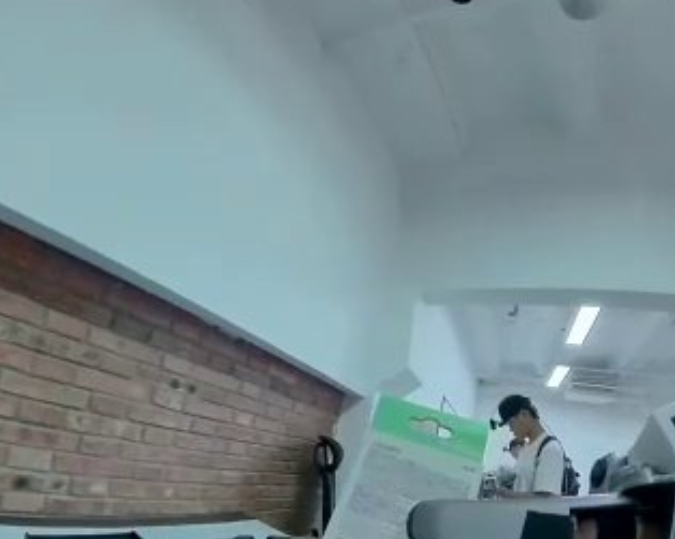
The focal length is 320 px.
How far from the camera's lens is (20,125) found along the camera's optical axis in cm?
49.2

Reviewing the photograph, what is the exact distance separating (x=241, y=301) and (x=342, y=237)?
764mm

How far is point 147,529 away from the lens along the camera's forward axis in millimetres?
581

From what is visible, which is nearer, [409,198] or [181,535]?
[181,535]

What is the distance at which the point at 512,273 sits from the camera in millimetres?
1843

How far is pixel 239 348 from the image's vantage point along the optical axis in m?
1.122

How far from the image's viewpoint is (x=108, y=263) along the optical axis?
65.3 centimetres

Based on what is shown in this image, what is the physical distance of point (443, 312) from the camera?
156.01 inches

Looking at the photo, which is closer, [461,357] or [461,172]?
[461,172]

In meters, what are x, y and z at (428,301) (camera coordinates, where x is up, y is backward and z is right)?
(-0.188, -2.117, 0.582)

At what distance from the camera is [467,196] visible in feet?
7.423

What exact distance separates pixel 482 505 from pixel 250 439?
118.4 centimetres

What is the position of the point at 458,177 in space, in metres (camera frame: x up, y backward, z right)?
(0.662, -2.384, 0.845)

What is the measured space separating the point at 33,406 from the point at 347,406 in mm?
1528

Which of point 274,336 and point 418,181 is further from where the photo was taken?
point 418,181

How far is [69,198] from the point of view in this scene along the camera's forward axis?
573 mm

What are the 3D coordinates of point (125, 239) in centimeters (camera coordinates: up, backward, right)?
(9.8, -67.8, -48.1)

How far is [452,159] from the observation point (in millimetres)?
2459

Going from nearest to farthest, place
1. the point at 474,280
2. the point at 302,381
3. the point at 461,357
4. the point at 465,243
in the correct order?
the point at 302,381 → the point at 474,280 → the point at 465,243 → the point at 461,357

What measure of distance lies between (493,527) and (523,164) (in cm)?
255.1

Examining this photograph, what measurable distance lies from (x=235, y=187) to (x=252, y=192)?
0.263 feet

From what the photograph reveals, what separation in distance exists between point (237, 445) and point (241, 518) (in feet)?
0.969

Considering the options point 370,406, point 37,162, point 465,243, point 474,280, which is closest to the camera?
point 37,162
